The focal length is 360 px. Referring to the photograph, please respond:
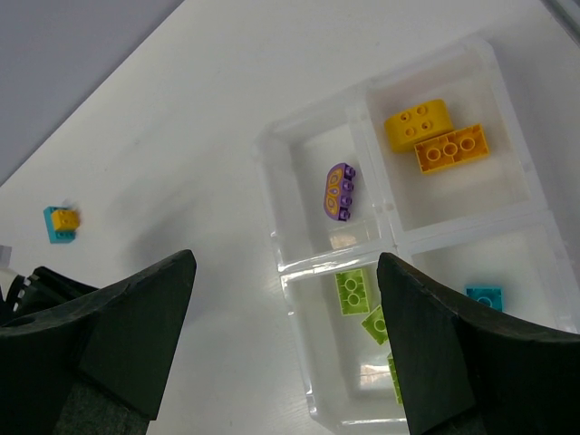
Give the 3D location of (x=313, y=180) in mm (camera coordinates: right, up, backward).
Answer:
(19, 42, -433)

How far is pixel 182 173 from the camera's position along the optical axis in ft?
1.713

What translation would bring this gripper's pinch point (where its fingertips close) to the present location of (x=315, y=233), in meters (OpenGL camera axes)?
(0.028, -0.003, -0.278)

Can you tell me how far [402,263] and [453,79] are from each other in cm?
31.0

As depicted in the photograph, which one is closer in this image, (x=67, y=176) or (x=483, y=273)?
(x=483, y=273)

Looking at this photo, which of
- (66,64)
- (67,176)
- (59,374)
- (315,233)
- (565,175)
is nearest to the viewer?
(59,374)

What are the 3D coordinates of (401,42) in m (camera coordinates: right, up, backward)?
(0.117, 0.195, -0.397)

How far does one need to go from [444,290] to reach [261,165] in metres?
0.298

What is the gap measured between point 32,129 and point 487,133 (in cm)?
73.1

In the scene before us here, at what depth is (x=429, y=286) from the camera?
10.3cm

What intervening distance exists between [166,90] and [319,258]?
15.00 inches

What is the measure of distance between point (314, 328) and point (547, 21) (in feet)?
1.245

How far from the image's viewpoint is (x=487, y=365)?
0.203 feet

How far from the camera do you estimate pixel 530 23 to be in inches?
13.58

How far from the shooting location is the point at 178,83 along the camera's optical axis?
533mm

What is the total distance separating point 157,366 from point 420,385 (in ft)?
0.262

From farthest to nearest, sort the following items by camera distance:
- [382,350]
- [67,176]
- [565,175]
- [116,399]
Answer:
[67,176] > [382,350] > [565,175] > [116,399]

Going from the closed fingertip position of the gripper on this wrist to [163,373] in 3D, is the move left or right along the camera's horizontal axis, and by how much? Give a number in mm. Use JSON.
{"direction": "left", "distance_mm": 40}

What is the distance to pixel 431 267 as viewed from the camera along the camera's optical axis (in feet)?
1.213

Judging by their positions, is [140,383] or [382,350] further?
[382,350]

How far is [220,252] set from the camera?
485mm

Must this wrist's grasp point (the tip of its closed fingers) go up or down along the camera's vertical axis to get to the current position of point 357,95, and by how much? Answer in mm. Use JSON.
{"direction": "up", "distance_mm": 136}

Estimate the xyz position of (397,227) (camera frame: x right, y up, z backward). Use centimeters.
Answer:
(8.8, -1.0, -31.2)

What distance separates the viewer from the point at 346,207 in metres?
0.396

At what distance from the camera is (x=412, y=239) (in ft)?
1.003

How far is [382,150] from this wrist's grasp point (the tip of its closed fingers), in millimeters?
216

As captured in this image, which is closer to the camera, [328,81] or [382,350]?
[382,350]
